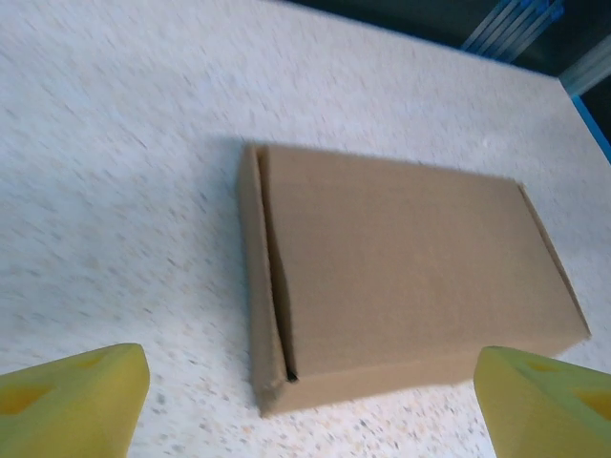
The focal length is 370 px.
Compare the depth of the spot at pixel (474,259) and the spot at pixel (192,278). Which is farther?
=> spot at pixel (474,259)
what is distance between the box near (401,286) and the spot at pixel (3,146)
(in mm) Number only.
=> 279
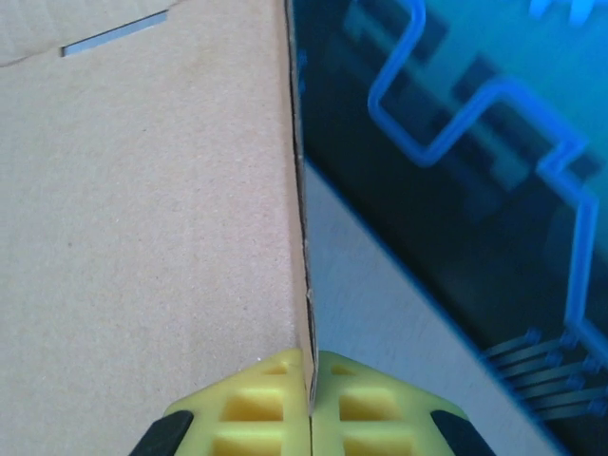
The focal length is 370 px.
Compare the depth of the spot at pixel (342,435) and the spot at pixel (423,197). Which is farther?
=> spot at pixel (423,197)
what is distance between the spot at pixel (326,189) and the spot at pixel (423,197)
(in mm) Number only.
=> 164
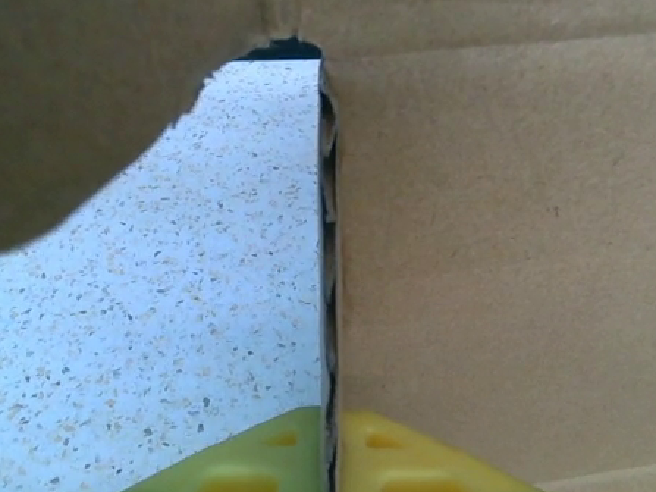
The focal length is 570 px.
Compare the depth of the paper box near (561,250) and the spot at pixel (392,85). Which is farther?
=> paper box near (561,250)
what is distance between the spot at pixel (34,257) and the paper box near (561,250)
(in mm) Number only.
=> 277
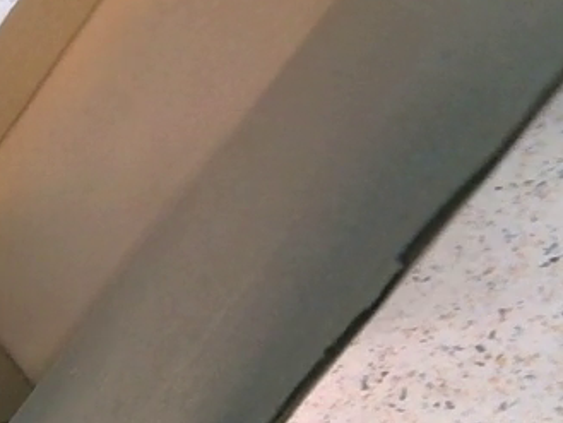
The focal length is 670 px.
Compare the depth of the spot at pixel (553,420) and the open tray near (115,122). Which is farther?
=> open tray near (115,122)
what is distance between the open tray near (115,122) and the spot at pixel (219,67)
(in mm) Number only.
=> 69
